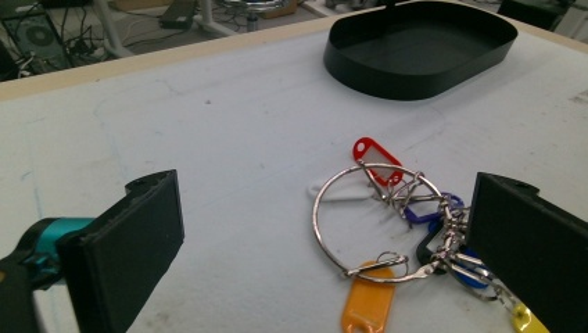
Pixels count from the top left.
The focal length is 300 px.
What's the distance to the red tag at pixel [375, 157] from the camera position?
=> ~0.232 metres
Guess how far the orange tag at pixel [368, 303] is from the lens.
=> ~0.164 metres
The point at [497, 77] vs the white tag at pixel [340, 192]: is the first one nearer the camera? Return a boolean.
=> false
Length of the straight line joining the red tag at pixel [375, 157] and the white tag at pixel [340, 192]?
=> ~0.041 metres
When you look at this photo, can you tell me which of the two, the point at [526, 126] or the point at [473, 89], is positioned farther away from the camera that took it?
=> the point at [473, 89]
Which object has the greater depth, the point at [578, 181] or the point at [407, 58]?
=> the point at [407, 58]
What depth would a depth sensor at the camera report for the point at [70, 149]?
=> ~0.236 metres
